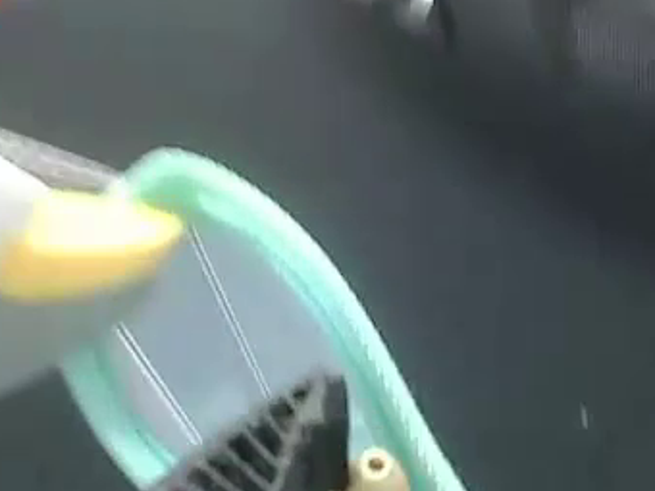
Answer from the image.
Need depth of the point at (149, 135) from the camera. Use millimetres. It's roughly 528 mm from the lens.
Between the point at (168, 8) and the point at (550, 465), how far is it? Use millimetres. Just about 420 mm.
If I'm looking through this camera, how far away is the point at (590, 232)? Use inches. Its depth is about 18.1 in.
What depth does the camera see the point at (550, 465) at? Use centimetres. It's 36.2 cm away.
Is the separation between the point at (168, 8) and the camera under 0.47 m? No.
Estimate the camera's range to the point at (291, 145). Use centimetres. About 51.9 cm.
